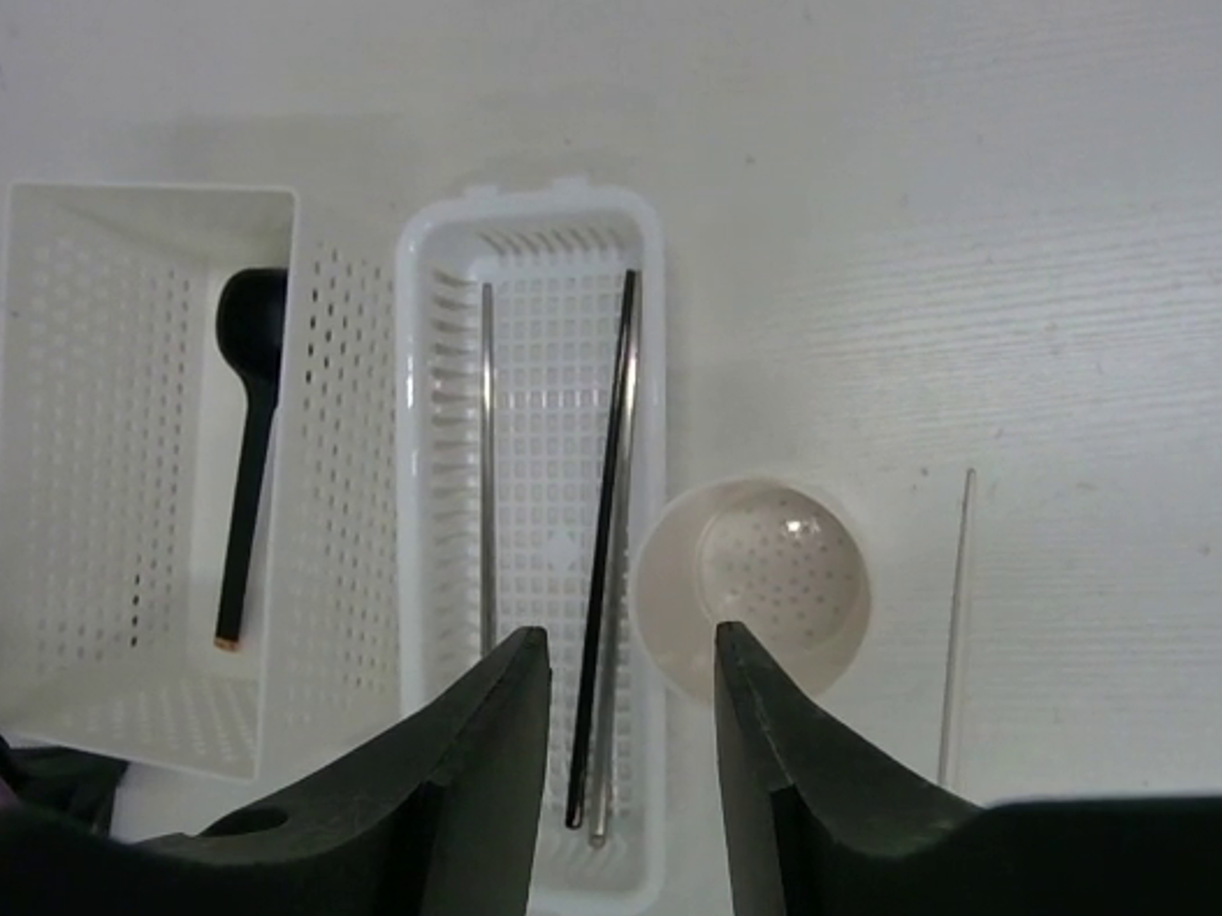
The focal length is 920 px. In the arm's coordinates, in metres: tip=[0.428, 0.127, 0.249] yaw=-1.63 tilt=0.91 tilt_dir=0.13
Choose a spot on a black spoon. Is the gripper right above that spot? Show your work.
Black spoon: pixel (253, 297)
Where the gripper would land: (786, 581)
Gap right in the picture ≈ -0.198 m
Gap up in the picture ≈ 0.113 m
Picture right, in the arm's axes = (cos(yaw), sin(yaw)) = (cos(-1.63), sin(-1.63)) = (-0.059, -0.998)
Picture up, in the arm's axes = (-sin(yaw), cos(yaw)) = (0.998, -0.059)
Move = gap right * picture right + gap up * picture up = -0.198 * (-0.059, -0.998) + 0.113 * (0.998, -0.059) = (0.124, 0.191) m
Goal = tip + move = (0.428, 0.127) + (0.124, 0.191) = (0.552, 0.318) m
Distance to move = sqrt(0.124^2 + 0.191^2) = 0.228 m
Lined up (within 0.02 m)? 0.228 >= 0.02, so no
